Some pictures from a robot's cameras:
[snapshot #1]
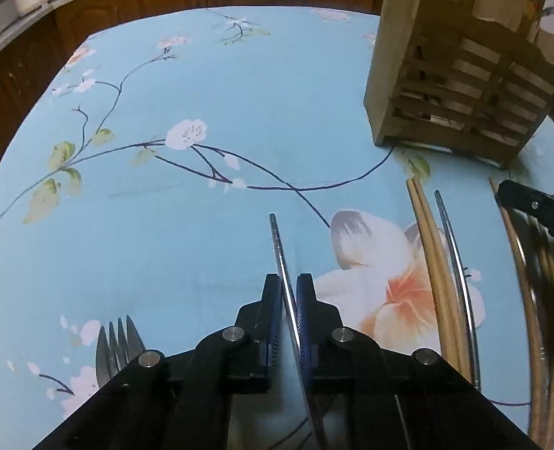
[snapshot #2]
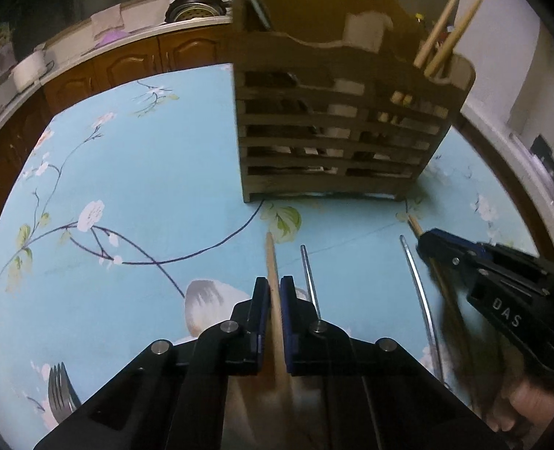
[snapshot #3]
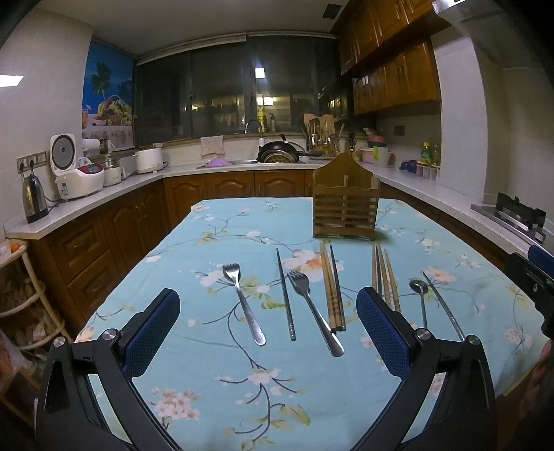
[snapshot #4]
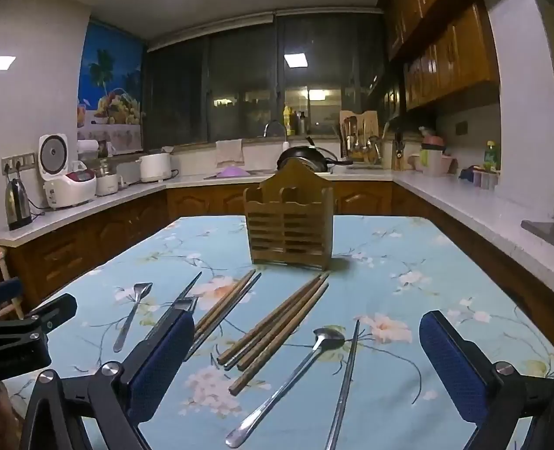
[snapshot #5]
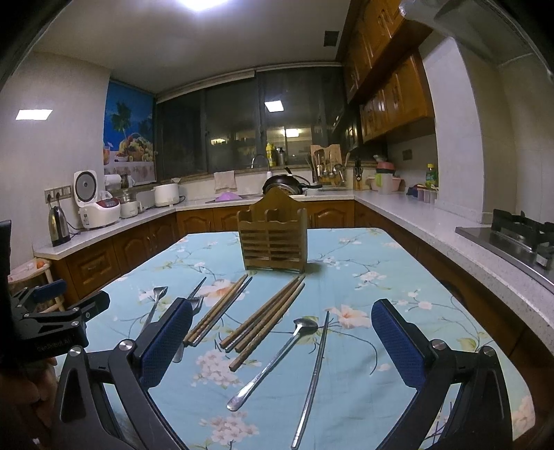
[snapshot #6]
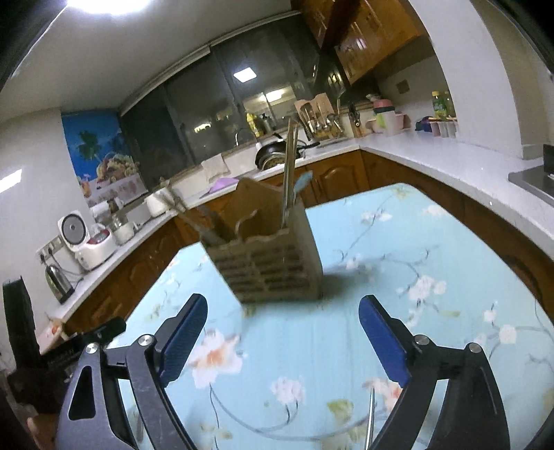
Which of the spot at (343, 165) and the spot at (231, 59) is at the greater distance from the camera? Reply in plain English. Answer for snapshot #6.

For the spot at (343, 165) versus the spot at (231, 59), the deeper object is the spot at (231, 59).

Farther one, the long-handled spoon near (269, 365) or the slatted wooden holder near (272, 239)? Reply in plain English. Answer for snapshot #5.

Of the long-handled spoon near (269, 365) and the slatted wooden holder near (272, 239), the one farther from the camera is the slatted wooden holder.

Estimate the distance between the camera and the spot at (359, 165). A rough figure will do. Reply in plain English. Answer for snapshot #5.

The spot at (359, 165) sits 1663 mm from the camera.

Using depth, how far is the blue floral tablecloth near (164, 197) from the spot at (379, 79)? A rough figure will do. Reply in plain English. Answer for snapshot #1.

The distance of the blue floral tablecloth near (164, 197) from the spot at (379, 79) is about 164 mm.

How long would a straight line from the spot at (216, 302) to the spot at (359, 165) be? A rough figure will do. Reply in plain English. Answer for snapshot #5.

The segment joining the spot at (216, 302) and the spot at (359, 165) has a length of 1683 mm.

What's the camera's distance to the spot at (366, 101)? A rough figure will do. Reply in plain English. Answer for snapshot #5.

Looking through the camera, the spot at (366, 101) is about 1546 mm away.

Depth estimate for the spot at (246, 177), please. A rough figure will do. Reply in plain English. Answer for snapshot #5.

By my estimate, the spot at (246, 177) is 2015 mm from the camera.

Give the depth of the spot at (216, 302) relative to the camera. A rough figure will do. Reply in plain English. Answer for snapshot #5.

Measured from the camera, the spot at (216, 302) is 365 mm away.

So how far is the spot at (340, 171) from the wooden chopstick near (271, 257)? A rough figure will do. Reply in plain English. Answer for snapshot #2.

A string stretched from the spot at (340, 171) to the wooden chopstick near (271, 257) would measure 74 mm.

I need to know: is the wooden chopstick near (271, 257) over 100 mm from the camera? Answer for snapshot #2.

Yep

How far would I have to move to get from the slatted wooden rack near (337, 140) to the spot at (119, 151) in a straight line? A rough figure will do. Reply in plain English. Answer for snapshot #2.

The spot at (119, 151) lies at a distance from the slatted wooden rack near (337, 140) of about 210 mm.

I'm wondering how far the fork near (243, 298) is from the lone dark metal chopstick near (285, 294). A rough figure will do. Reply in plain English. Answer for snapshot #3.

Straight-line distance, the lone dark metal chopstick near (285, 294) to the fork near (243, 298): 60 mm.

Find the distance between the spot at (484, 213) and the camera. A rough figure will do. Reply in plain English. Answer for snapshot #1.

By my estimate, the spot at (484, 213) is 155 mm from the camera.

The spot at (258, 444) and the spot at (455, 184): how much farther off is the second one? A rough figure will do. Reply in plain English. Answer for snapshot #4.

With the spot at (258, 444) set to zero depth, the spot at (455, 184) sits at 860 mm.

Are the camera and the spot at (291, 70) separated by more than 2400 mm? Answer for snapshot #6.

Nope

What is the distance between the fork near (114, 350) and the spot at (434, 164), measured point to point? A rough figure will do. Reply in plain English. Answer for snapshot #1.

The fork near (114, 350) and the spot at (434, 164) sit about 230 mm from each other.

